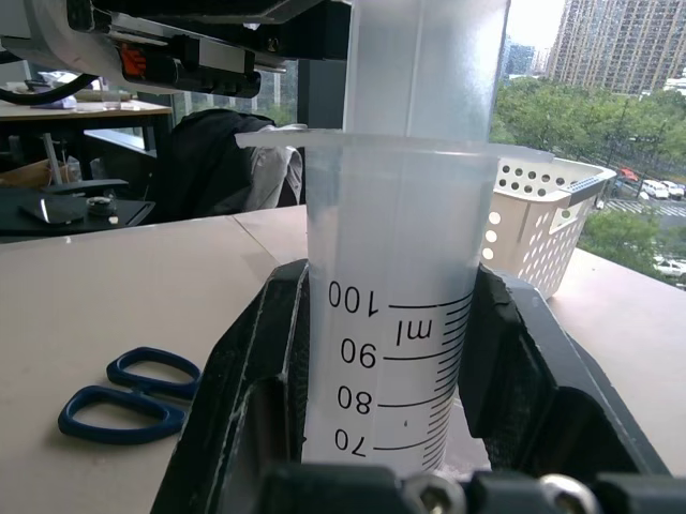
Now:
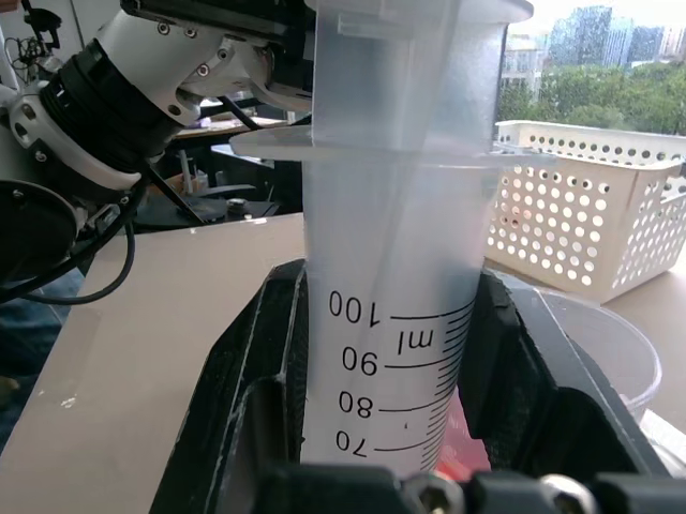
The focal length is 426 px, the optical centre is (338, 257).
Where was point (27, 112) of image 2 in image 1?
out of view
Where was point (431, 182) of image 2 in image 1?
moved
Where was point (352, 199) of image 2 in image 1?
moved
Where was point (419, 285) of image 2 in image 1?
moved
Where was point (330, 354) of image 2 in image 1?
moved
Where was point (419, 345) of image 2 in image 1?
moved
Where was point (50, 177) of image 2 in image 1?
out of view
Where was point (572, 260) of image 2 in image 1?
hidden
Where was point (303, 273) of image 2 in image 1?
on the gripper
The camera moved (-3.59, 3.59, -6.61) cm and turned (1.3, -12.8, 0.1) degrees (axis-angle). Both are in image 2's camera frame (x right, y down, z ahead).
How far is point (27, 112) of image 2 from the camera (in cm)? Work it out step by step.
Match in image 1: out of view, so can't triangulate
Depth ≈ 20.4 cm
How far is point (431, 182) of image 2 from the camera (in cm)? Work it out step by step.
Match in image 1: it moved, so can't triangulate
Depth ≈ 7.2 cm
